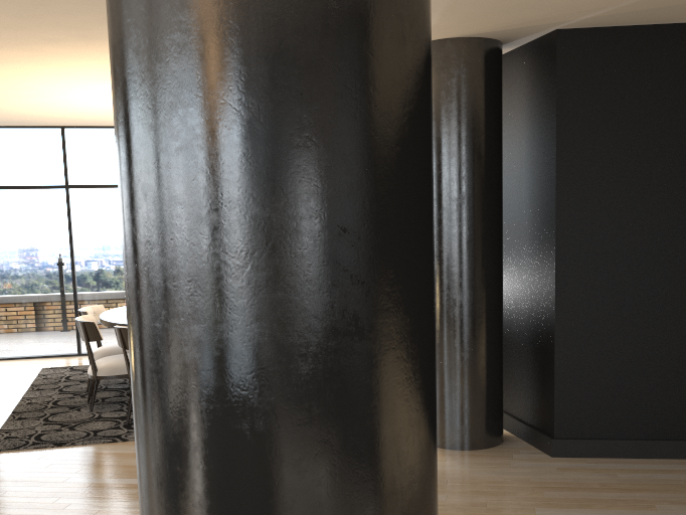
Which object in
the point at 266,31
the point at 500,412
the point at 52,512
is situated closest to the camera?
the point at 266,31

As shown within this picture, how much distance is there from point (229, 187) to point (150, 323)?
374mm

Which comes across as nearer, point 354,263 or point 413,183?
point 354,263

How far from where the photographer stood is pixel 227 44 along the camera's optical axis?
6.68 feet

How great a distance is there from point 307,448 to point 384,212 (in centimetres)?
61

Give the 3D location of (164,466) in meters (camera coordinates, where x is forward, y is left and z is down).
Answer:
(2.11, 0.43, 0.50)

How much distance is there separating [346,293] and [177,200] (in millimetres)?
450

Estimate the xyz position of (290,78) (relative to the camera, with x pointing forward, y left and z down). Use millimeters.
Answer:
(2075, 118, -402)

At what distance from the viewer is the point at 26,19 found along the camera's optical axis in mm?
5186

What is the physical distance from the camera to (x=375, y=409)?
7.28ft

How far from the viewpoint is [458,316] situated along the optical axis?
5945mm

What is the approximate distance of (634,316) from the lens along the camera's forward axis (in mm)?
5619

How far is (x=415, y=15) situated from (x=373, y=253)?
63 cm

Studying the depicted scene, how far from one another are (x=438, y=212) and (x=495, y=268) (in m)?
0.54

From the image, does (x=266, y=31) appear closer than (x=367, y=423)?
Yes

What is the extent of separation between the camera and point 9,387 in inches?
351

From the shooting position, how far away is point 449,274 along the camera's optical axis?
595cm

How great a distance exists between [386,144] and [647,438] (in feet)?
13.6

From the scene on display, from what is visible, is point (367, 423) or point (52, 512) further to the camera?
point (52, 512)

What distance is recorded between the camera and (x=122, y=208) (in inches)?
85.4

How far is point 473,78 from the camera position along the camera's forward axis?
5868 mm

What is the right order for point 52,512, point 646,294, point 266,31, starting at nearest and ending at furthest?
point 266,31
point 52,512
point 646,294

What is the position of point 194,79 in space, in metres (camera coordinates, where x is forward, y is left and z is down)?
(2.04, 0.33, -0.39)
